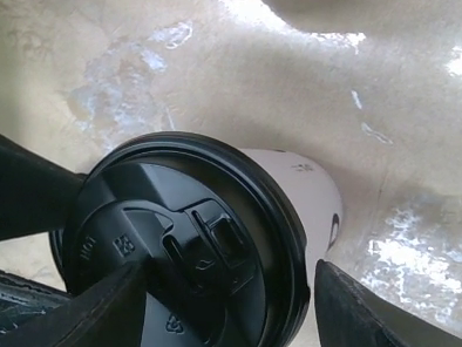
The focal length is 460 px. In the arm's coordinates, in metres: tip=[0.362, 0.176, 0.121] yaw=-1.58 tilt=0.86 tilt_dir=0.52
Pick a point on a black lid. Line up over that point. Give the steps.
Black lid: at (179, 203)
Where the gripper would land: (230, 271)
Error right in the image: about -0.009 m
Error up in the image: about 0.023 m
Image right, in the arm's axes = (cos(yaw), sin(yaw)) = (cos(-1.58), sin(-1.58)) = (-0.009, -1.000)
Image up, in the arm's axes = (-sin(yaw), cos(yaw)) = (1.000, -0.009)
Move = error right * image right + error up * image up = -0.009 * (-0.009, -1.000) + 0.023 * (1.000, -0.009) = (0.023, 0.009) m
Goal = tip + move = (0.362, 0.176) + (0.023, 0.009) = (0.385, 0.185) m
Length of the move = sqrt(0.023^2 + 0.009^2) = 0.025 m
Lined up to begin with (within 0.02 m)? 0.025 >= 0.02, so no
